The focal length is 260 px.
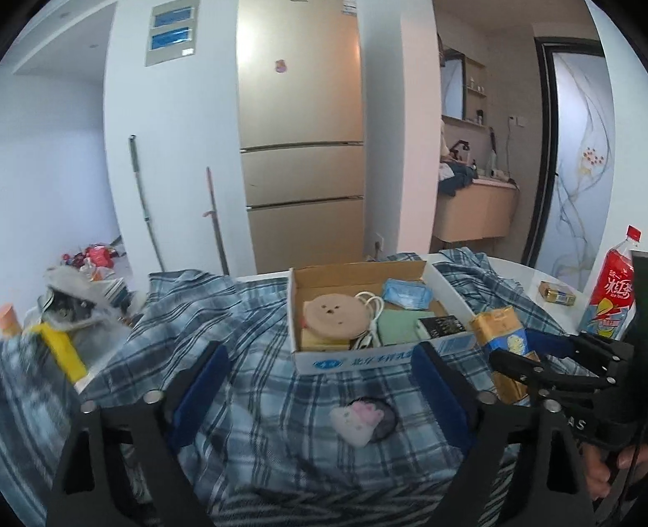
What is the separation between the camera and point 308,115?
925mm

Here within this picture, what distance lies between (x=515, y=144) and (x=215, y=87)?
2.186m

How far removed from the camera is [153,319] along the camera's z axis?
0.291m

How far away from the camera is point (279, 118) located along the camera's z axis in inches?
35.51

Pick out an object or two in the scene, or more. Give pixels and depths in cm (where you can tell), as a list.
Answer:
- cardboard box (354, 358): 26.5 cm
- bunny hair tie (359, 416)
- plaid shirt (253, 367): 27.8 cm

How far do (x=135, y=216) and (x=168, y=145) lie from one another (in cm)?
51.1

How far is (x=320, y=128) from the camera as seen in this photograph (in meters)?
0.961

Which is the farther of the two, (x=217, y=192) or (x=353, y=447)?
(x=217, y=192)

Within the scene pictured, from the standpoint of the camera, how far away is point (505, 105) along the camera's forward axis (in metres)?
1.422

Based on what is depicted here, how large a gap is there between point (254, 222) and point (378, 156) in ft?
2.856

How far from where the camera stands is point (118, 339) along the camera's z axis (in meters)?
0.266

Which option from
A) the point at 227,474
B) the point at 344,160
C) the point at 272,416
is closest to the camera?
the point at 227,474

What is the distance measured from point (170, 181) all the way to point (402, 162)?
1.339 meters

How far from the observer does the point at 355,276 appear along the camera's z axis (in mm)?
429

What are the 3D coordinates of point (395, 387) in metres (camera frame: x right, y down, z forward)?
(0.080, 0.137, 0.254)

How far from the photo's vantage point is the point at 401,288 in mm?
387

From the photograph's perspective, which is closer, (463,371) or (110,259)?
(463,371)

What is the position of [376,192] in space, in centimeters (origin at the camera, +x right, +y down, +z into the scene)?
(33.2, -45.0, 155.2)
